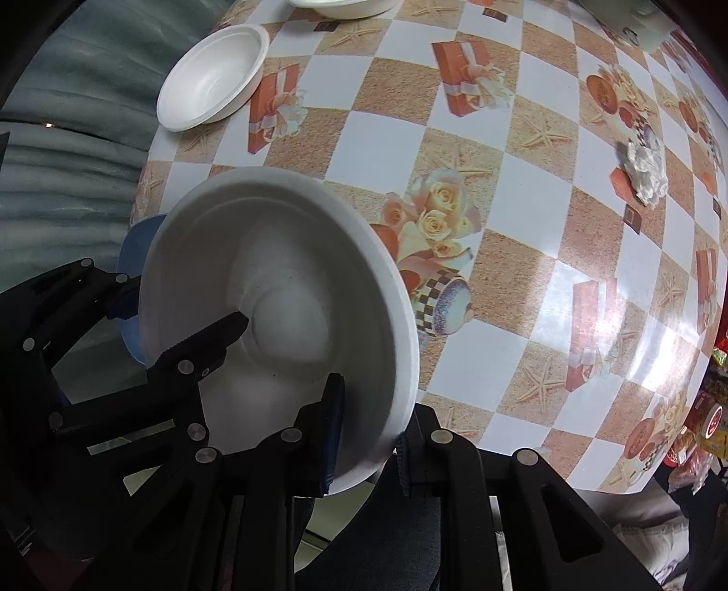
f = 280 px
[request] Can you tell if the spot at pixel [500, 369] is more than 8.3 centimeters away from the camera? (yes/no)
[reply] yes
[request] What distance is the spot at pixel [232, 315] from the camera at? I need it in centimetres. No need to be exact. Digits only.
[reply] 14
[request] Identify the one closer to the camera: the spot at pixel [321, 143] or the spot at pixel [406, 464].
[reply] spot at pixel [406, 464]
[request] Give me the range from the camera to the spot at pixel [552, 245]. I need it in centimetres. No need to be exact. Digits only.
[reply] 18
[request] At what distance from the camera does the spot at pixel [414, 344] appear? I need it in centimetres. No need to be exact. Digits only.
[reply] 9
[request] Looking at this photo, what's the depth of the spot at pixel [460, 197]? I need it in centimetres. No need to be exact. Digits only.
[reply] 19
